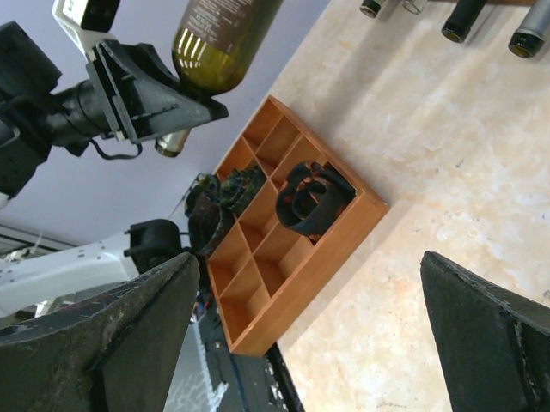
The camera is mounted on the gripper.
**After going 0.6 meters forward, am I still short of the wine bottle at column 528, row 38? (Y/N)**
N

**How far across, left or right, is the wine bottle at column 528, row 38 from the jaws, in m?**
right 0.197 meters

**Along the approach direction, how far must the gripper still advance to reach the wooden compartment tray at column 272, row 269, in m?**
0.183 meters

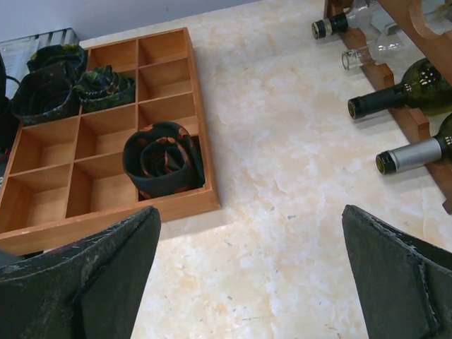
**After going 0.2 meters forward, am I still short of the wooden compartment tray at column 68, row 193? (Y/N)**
N

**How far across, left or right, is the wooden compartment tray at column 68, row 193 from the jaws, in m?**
left 0.224 meters

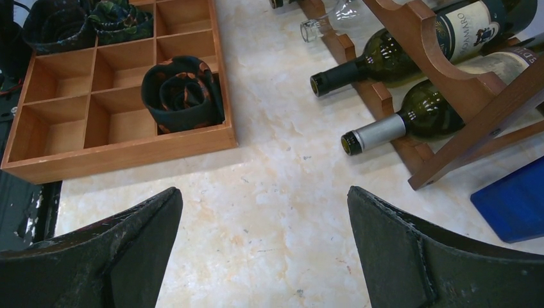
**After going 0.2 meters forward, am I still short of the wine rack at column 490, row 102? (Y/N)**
N

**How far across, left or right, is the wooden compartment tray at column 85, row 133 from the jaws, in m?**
left 0.215 meters

